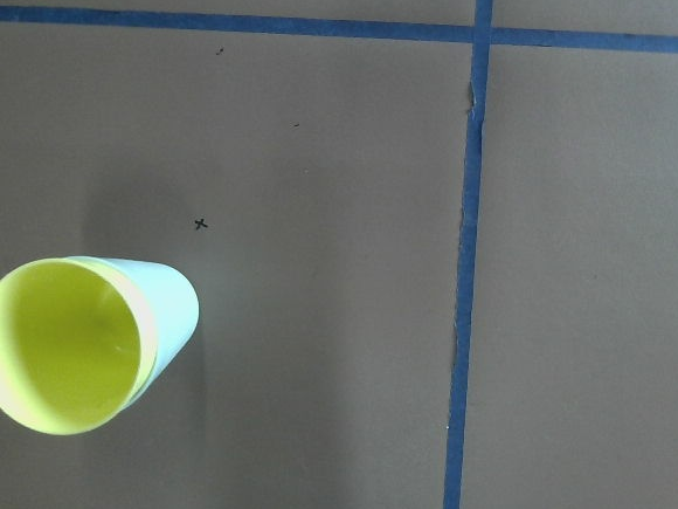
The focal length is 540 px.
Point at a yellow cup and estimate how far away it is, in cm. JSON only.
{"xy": [70, 344], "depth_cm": 29.5}
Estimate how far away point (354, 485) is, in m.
0.338
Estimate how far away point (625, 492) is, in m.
0.335
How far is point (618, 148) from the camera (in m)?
0.328
